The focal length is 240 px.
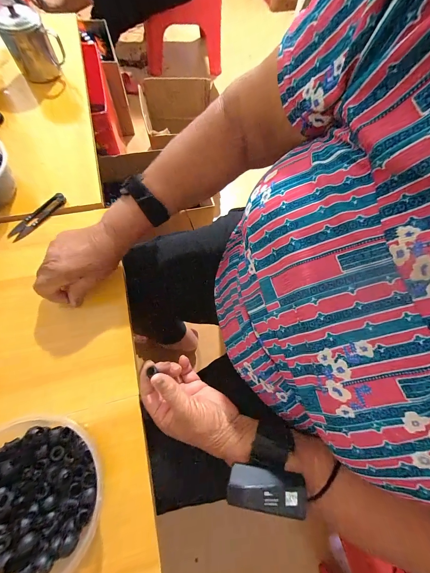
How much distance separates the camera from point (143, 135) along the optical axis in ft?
3.644

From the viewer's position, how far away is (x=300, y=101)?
0.625ft

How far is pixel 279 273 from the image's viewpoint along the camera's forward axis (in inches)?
8.17

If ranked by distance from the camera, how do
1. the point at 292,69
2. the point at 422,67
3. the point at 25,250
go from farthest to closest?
the point at 25,250 → the point at 292,69 → the point at 422,67

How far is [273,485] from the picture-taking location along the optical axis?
224 mm

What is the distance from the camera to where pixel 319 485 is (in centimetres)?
22.9

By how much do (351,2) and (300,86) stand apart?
0.049 meters

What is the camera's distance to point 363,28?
0.137 meters

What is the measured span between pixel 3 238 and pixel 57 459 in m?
0.316

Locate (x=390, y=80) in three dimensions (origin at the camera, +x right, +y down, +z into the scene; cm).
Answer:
(9.9, -11.6, 13.2)

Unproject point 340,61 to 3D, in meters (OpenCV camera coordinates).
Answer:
(0.085, -0.152, 0.159)

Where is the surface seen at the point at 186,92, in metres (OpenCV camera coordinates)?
(-0.116, -0.803, 0.978)

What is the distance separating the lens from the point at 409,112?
0.423 ft

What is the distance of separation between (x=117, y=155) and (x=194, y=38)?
136.2 centimetres

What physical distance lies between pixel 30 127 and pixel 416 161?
0.658 metres

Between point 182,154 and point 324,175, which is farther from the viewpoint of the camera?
point 182,154

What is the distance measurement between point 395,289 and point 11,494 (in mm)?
381

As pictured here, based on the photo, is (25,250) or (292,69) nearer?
(292,69)

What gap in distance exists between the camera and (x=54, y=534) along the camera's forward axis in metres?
0.237

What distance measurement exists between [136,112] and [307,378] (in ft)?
5.328

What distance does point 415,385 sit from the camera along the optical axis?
143 millimetres

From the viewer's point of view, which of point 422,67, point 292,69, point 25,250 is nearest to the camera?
point 422,67

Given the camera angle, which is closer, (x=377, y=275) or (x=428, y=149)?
(x=428, y=149)
